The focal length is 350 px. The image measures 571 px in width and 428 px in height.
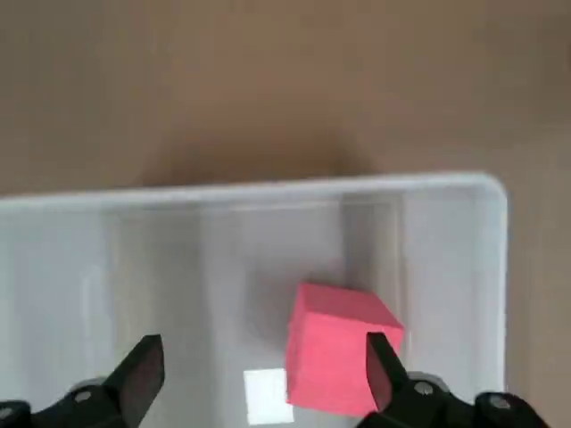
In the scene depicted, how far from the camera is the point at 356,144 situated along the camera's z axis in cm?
24.9

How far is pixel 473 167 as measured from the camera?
25.3 centimetres

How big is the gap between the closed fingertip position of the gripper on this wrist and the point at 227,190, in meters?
0.074

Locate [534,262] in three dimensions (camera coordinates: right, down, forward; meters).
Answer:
(0.190, 0.036, 0.262)

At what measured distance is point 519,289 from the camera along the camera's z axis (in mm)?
263

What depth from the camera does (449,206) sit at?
25.4cm

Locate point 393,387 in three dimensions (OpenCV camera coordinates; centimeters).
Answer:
(3.3, 5.2, 10.4)

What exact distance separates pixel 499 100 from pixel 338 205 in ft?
0.458

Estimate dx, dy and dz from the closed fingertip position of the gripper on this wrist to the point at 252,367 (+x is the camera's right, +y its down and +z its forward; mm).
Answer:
(-17, 62, 109)

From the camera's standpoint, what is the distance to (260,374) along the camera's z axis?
0.869 feet

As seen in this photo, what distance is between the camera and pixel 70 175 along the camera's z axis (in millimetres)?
244

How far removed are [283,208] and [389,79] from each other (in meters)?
0.119

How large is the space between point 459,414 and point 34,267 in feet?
0.912

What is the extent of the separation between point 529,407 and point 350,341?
0.113 metres

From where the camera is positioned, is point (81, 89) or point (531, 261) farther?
point (531, 261)

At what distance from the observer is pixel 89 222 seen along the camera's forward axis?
0.807 ft

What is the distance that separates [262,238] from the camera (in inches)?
10.04

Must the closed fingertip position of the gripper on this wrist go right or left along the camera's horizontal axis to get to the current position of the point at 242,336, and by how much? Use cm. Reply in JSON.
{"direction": "left", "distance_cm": 2.5}

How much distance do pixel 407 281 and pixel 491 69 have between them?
0.541 ft

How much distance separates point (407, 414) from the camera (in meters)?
0.085

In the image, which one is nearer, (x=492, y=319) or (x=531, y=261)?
(x=492, y=319)

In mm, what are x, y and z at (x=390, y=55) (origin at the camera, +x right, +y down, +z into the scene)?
(74, -114, 244)

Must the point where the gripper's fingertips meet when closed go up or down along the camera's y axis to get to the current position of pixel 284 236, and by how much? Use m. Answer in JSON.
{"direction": "up", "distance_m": 0.039}

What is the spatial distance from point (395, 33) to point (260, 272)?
0.647 feet
